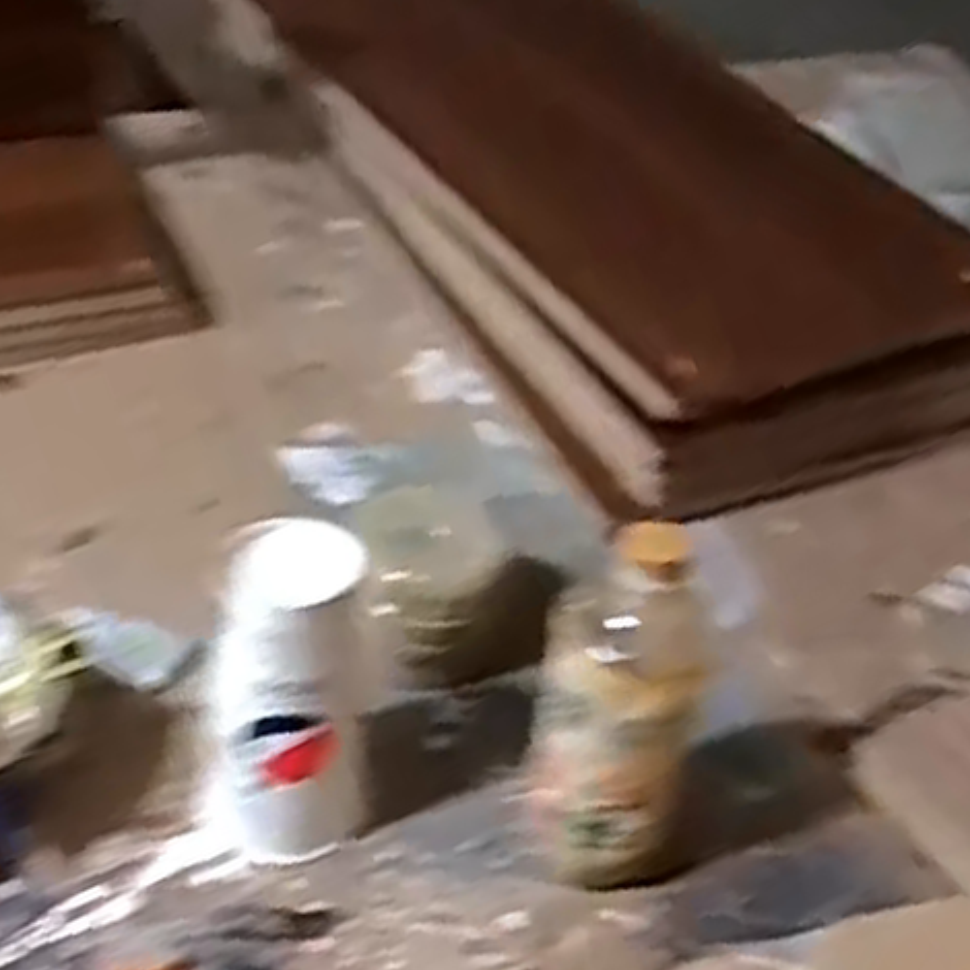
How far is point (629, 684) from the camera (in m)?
0.73
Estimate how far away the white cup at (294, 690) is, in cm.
77.6
